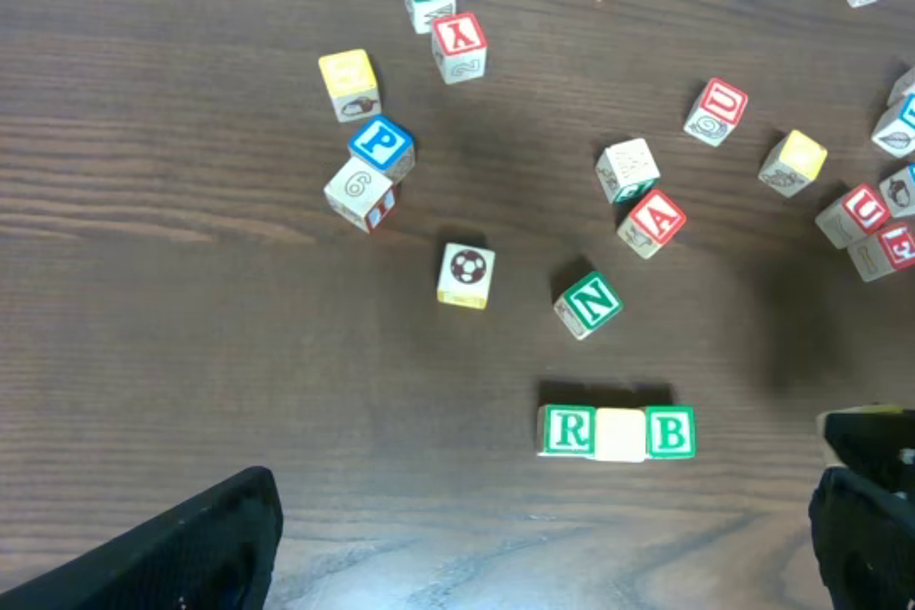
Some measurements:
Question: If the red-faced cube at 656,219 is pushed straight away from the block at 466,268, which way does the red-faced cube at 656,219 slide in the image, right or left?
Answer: right

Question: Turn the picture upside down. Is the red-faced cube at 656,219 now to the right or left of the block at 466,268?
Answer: left

